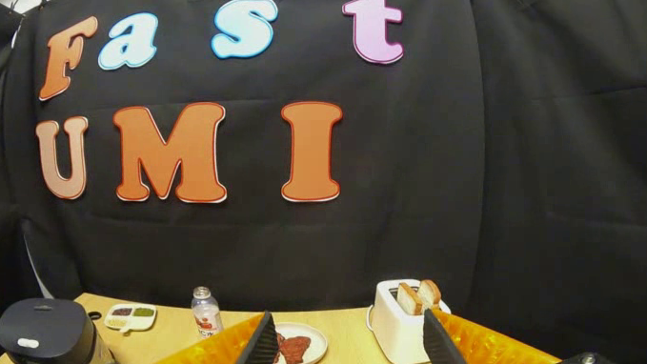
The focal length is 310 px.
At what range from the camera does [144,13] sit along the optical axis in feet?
2.43

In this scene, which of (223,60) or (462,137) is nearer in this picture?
(223,60)

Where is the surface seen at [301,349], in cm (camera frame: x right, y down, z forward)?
(-5.8, 43.7, 61.0)

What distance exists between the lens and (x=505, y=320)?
747 millimetres

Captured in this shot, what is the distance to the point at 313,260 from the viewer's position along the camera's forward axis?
34.92 inches

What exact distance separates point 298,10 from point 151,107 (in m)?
0.55

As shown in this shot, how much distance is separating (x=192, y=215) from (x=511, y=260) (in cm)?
96.1

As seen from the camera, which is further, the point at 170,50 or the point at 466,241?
the point at 466,241

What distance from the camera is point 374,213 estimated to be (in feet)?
2.91

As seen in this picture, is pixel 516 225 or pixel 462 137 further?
pixel 462 137

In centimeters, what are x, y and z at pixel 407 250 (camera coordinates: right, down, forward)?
(25.9, 24.2, 90.9)

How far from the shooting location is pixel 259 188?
2.792ft

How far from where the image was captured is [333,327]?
2.391ft

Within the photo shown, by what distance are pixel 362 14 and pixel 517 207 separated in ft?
2.70

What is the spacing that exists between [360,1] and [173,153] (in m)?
0.78

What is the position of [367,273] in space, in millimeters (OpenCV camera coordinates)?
(133, 325, 908)

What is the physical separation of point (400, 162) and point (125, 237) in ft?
2.97

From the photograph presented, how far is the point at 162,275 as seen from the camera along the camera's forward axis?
0.84 metres

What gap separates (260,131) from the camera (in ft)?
2.74

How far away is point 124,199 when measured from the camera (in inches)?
31.50

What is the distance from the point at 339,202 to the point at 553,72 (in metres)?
0.77
